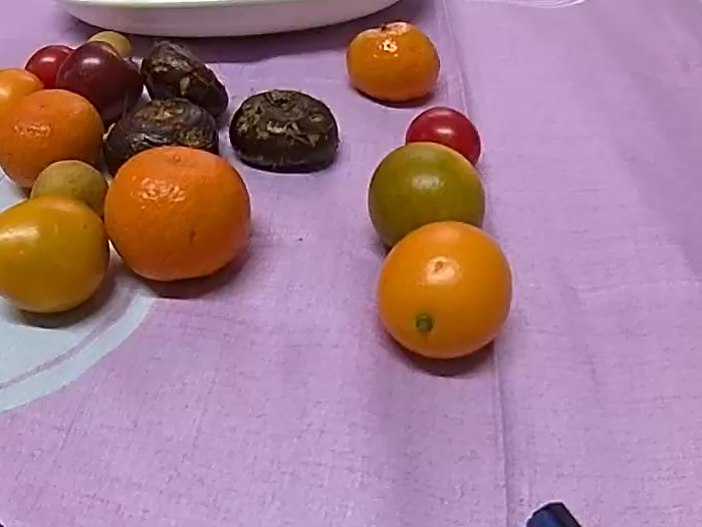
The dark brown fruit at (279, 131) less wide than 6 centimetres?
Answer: yes
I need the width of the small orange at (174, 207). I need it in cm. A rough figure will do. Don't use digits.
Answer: four centimetres
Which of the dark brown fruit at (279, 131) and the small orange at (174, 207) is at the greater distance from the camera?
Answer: the dark brown fruit
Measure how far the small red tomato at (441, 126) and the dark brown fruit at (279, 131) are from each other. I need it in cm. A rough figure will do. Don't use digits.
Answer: six centimetres
